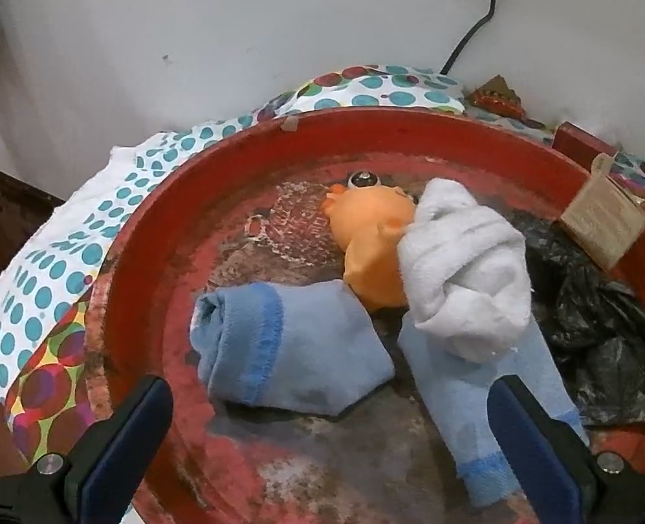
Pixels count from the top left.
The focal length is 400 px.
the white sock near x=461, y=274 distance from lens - 13.3 cm
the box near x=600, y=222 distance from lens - 17.7 cm
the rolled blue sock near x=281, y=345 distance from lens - 14.1 cm
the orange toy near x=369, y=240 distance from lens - 17.5 cm
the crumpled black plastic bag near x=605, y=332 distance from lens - 15.3 cm
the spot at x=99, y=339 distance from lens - 14.2 cm
